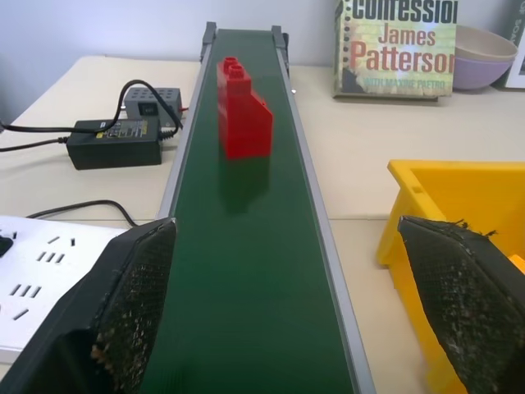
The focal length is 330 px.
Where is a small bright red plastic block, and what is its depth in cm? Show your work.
Pixel: (244, 116)
Edges: (244, 69), (247, 157)
Size in pixels = sqrt((247 - 244)^2 + (157 - 69)^2) = 88 px
Real size: about 5.8 cm
Depth = focal length * real size / size in pixels = 330 * 5.8 / 88 = 21.8 cm
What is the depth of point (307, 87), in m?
0.523
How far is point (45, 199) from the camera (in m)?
0.291
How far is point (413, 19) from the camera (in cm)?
46.4
